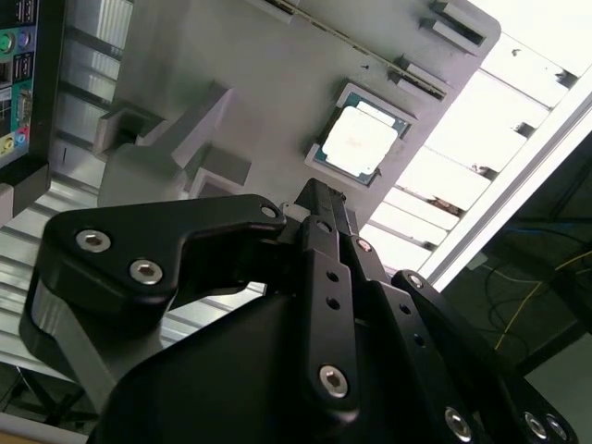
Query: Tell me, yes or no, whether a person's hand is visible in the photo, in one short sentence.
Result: No, there is no person's hand in view.
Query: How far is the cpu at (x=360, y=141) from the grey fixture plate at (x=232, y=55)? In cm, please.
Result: 10.4 centimetres.
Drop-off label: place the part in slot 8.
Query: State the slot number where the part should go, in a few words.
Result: Slot 8
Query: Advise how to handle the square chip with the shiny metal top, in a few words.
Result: Hold it gently by its edges.
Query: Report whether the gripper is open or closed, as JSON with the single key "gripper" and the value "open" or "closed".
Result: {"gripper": "closed"}
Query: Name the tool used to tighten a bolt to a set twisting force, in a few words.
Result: A torque wrench
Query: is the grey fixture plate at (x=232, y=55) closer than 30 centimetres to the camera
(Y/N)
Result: Y.
